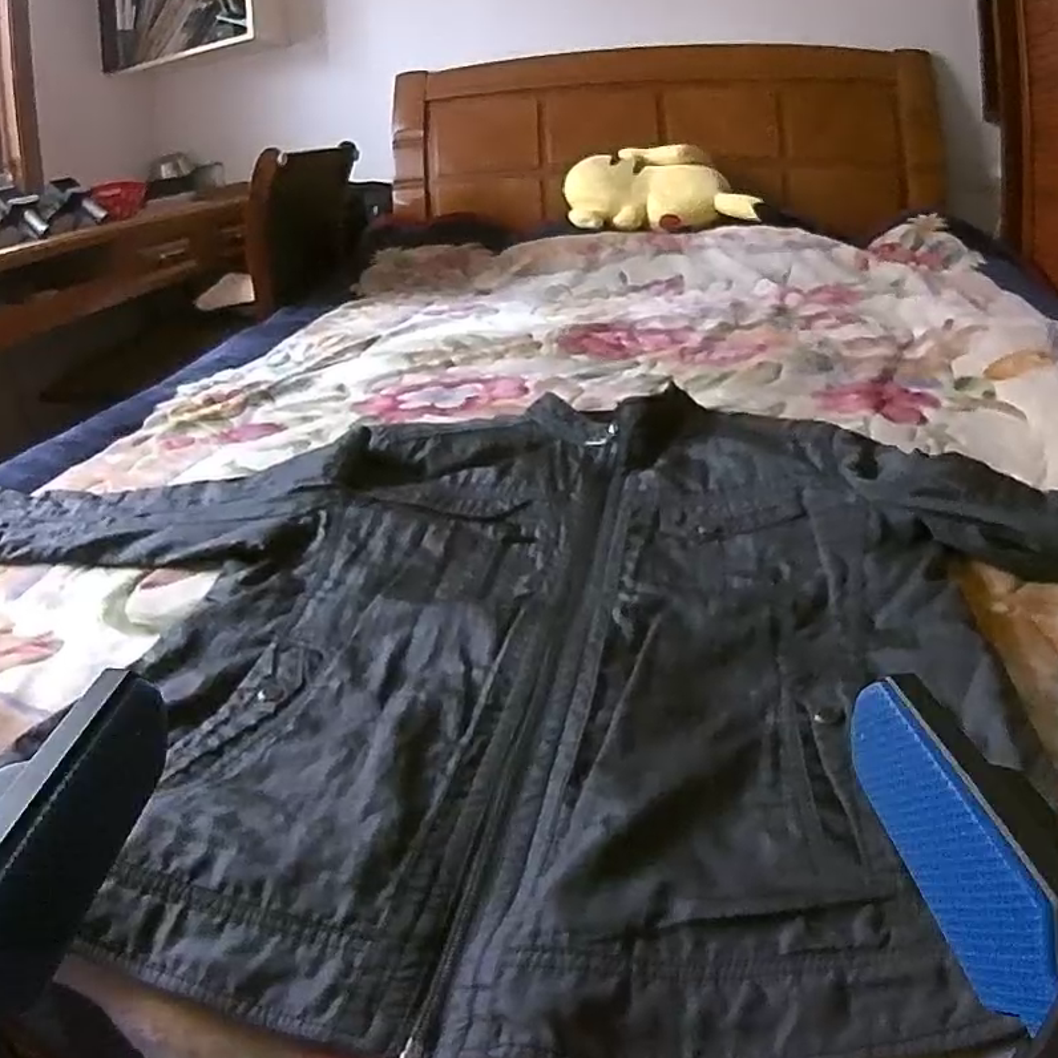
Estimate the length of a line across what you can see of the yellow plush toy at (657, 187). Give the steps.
Real size ≈ 37.2 cm
Edge pixels: (564, 190), (727, 186)
Size in pixels = √((727 - 564)² + (190 - 186)²) = 163 px
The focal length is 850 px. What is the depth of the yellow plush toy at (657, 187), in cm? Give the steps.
Depth = focal length × real size / size in pixels = 850 × 37.2 / 163 = 194.0 cm
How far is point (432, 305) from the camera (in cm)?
151.7
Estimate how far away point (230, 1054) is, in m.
0.21
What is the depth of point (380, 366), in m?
1.11
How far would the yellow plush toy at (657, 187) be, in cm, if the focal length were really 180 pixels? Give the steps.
Depth = focal length × real size / size in pixels = 180 × 37.2 / 163 = 41.1 cm
